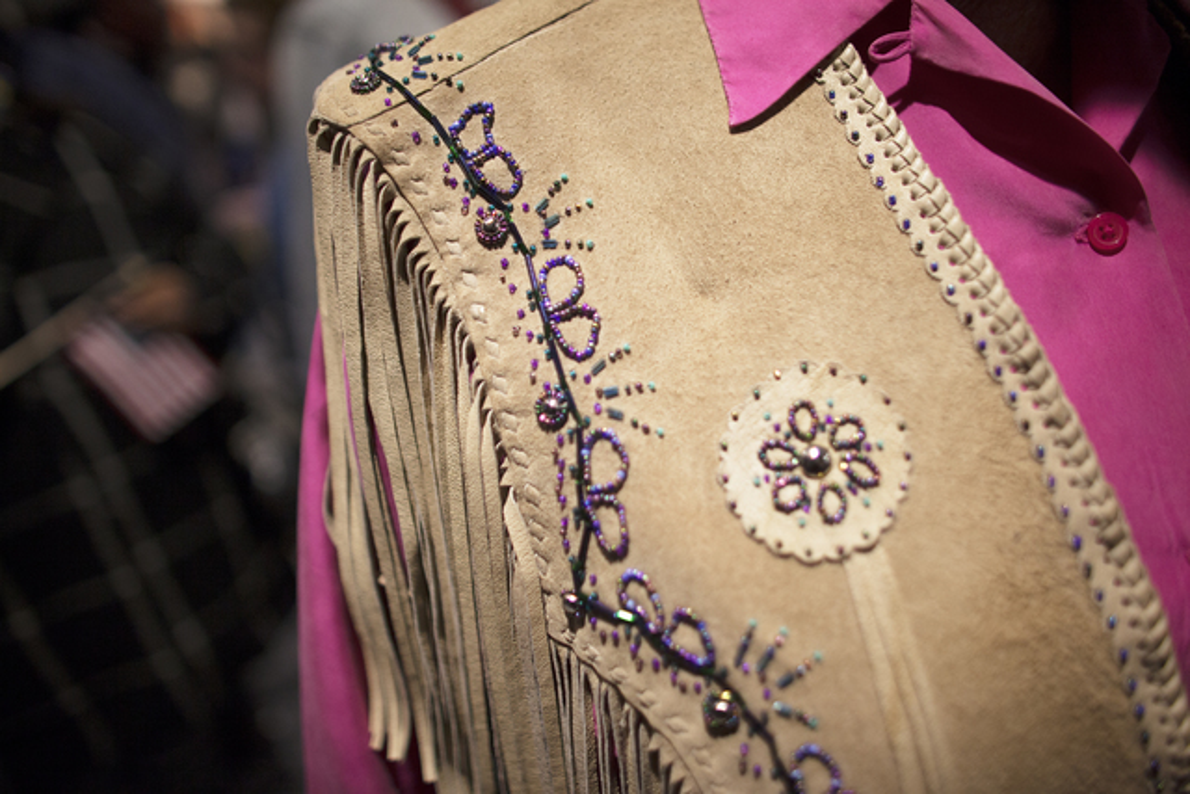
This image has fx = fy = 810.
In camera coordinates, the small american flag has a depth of 0.674m.
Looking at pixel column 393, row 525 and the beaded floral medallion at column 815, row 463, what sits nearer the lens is the beaded floral medallion at column 815, row 463.
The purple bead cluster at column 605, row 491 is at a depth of 0.246m.
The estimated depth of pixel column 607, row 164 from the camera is 0.268m.
